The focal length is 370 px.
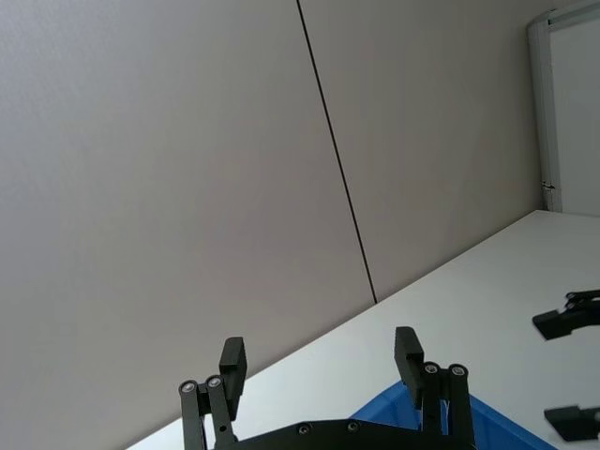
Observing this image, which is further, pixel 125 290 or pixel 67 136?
pixel 125 290

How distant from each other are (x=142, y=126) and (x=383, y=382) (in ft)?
1.342

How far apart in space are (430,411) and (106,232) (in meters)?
0.391

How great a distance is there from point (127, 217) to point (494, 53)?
0.639m

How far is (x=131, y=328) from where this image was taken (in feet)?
1.459

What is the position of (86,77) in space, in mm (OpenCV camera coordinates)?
(-228, -151, 388)

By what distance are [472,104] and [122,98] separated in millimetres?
543

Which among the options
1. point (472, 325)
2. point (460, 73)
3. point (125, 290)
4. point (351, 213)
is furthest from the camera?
point (460, 73)

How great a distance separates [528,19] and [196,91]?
60.4 centimetres

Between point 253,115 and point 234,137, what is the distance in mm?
37

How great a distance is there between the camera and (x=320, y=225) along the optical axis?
0.535 metres

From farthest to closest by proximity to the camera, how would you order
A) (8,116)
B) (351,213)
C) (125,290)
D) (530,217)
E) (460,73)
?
(530,217), (460,73), (351,213), (125,290), (8,116)

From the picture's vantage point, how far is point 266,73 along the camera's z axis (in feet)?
1.543

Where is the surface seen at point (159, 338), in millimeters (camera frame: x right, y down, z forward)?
(-178, 150, 461)

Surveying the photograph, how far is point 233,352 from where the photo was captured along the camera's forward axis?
171mm

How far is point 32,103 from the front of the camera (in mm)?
372

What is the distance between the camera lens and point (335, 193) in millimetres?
539

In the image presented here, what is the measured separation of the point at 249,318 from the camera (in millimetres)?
509

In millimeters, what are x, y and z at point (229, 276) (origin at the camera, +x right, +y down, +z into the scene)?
(-96, 75, 488)

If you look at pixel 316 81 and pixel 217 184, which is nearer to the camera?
pixel 217 184

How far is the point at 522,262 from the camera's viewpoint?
583 mm

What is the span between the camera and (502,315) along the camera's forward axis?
48.5 centimetres

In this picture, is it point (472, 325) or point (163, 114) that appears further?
point (472, 325)
